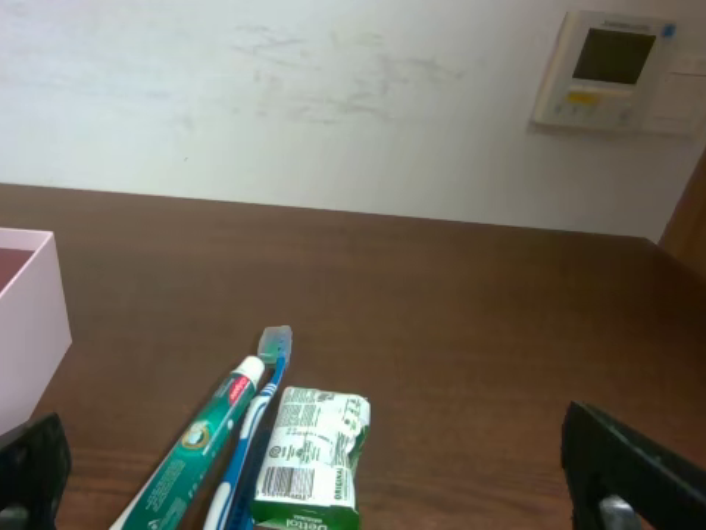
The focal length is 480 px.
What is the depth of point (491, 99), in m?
0.57
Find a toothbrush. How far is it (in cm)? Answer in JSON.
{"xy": [278, 336], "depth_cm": 36.8}
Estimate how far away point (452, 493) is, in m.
0.28
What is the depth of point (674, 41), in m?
0.55
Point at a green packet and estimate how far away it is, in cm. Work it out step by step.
Pixel: (305, 490)
Opposite edges: (265, 456), (356, 465)
Size in pixels = √((356 − 265)² + (465 − 456)²) = 91 px
Real size ≈ 4.9 cm
Distance = focal length × real size / size in pixels = 480 × 4.9 / 91 = 25.8 cm
